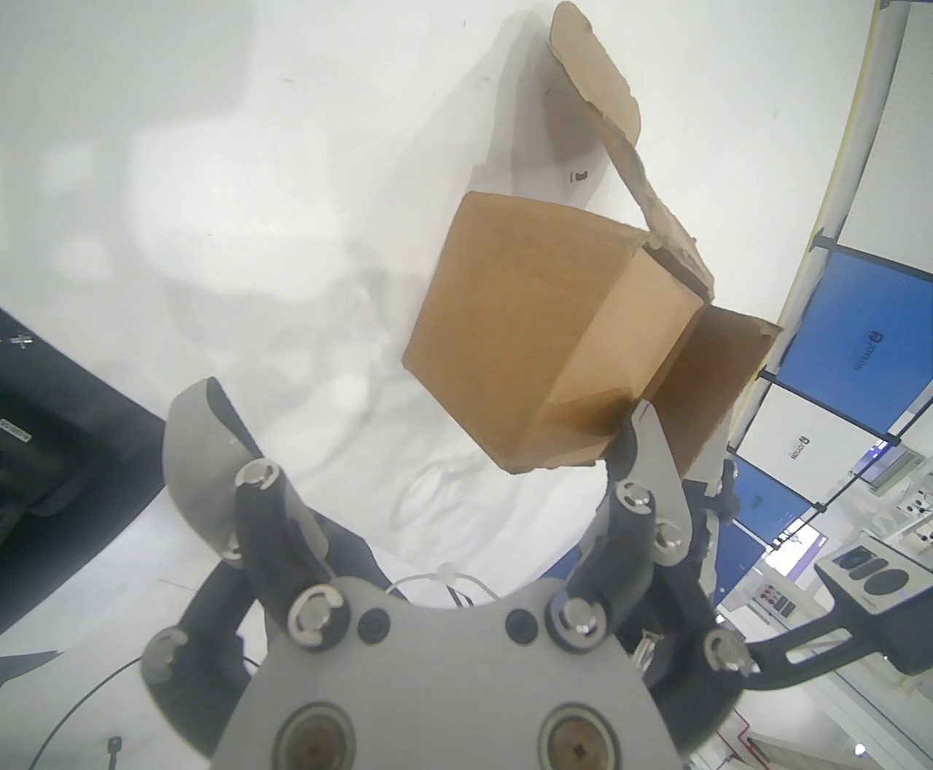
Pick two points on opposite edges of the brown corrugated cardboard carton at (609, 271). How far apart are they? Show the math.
Physical size: about 13.2 cm
Edge pixels: (463, 199), (768, 349)
Size in pixels = sqrt((768 - 463)^2 + (349 - 199)^2) = 340 px
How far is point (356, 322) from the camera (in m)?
0.15
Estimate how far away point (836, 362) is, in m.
2.63
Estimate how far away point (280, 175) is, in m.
0.11
